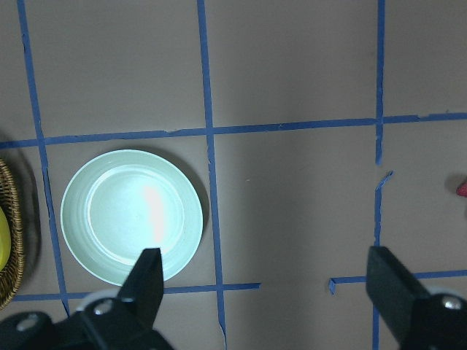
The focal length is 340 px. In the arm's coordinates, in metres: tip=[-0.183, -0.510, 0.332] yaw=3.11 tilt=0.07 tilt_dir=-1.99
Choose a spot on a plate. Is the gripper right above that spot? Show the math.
Plate: at (128, 202)
Going straight down, the gripper lands at: (246, 168)
Error right in the picture: about -0.170 m
Error up in the picture: about -0.046 m
Picture right, in the arm's axes = (cos(yaw), sin(yaw)) = (cos(3.11), sin(3.11)) = (-1.000, 0.032)
Picture up, in the arm's axes = (-sin(yaw), cos(yaw)) = (-0.032, -1.000)
Move = error right * picture right + error up * picture up = -0.170 * (-1.000, 0.032) + (-0.046) * (-0.032, -1.000) = (0.171, 0.041) m
New position = tip + move = (-0.183, -0.510) + (0.171, 0.041) = (-0.012, -0.469) m
Length of the move = sqrt(0.171^2 + 0.041^2) = 0.176 m
Lined up (within 0.02 m)? 0.176 >= 0.02, so no
